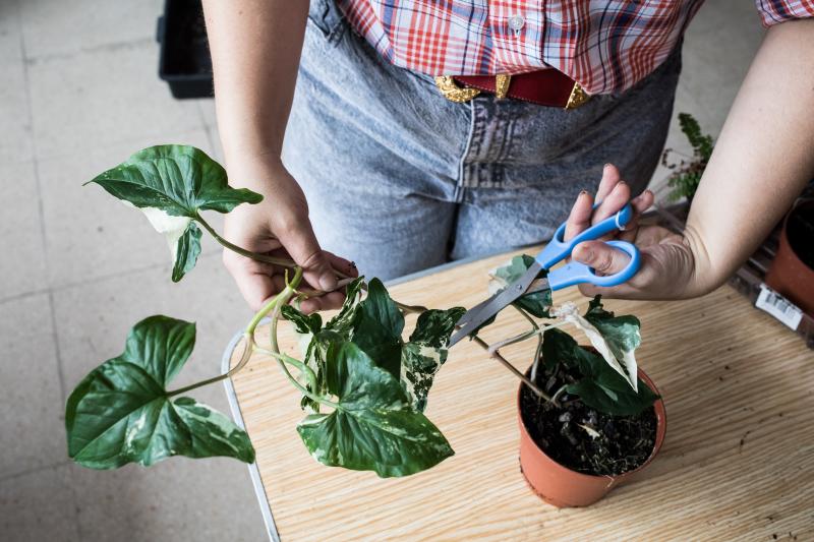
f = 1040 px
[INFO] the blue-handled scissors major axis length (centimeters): 19
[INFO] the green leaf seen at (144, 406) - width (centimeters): 12
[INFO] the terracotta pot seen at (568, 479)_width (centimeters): 12
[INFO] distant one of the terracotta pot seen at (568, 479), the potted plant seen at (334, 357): terracotta pot
